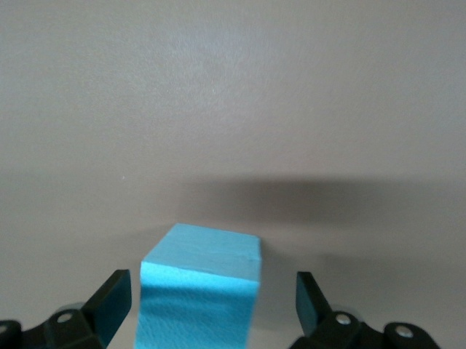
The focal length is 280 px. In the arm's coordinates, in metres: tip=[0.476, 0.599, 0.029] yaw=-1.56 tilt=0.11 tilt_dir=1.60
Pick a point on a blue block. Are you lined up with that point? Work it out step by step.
Blue block: pixel (201, 273)
Going straight down, the gripper lands at: (216, 278)
Error right in the picture ≈ -0.003 m
Error up in the picture ≈ 0.015 m
Picture right, in the arm's axes = (cos(yaw), sin(yaw)) = (cos(-1.56), sin(-1.56)) = (0.011, -1.000)
Picture up, in the arm's axes = (-sin(yaw), cos(yaw)) = (1.000, 0.011)
Move = error right × picture right + error up × picture up = -0.003 × (0.011, -1.000) + 0.015 × (1.000, 0.011) = (0.015, 0.003) m
Target = tip + move = (0.476, 0.599) + (0.015, 0.003) = (0.491, 0.602) m
Distance to move = √(0.015² + 0.003²) = 0.015 m
Lined up (within 0.02 m)? 0.015 < 0.02, so yes
